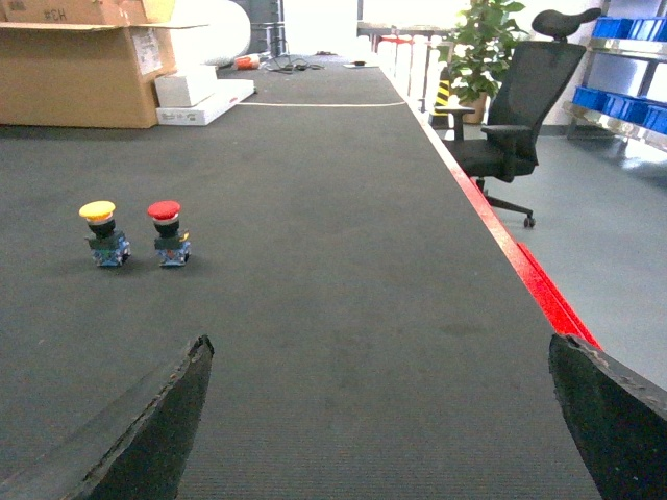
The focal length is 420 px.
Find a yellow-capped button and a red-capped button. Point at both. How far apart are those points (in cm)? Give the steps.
Yellow-capped button: at (98, 210), depth ≈ 49.7 cm
Red-capped button: at (163, 210), depth ≈ 49.9 cm
Difference across the image ≈ 7.6 cm
Depth difference = 49.9 - 49.7 = 0.2 cm
Distance = √(difference across the image² + depth difference²) = √(7.6² + 0.2²) = 7.6 cm
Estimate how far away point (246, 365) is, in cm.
39.1
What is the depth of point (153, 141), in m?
1.03
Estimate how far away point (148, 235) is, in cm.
60.6
